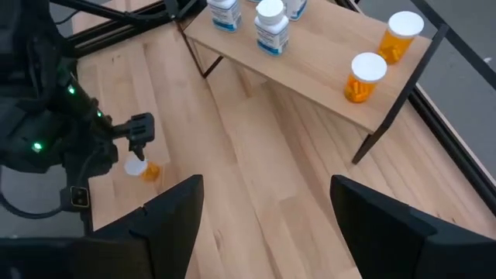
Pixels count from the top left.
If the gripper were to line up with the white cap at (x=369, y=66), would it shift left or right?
The answer is right.
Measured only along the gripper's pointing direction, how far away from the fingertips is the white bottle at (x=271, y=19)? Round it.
31 centimeters.
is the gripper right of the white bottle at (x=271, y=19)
No
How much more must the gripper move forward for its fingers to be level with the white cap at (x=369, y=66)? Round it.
Approx. 25 centimeters.
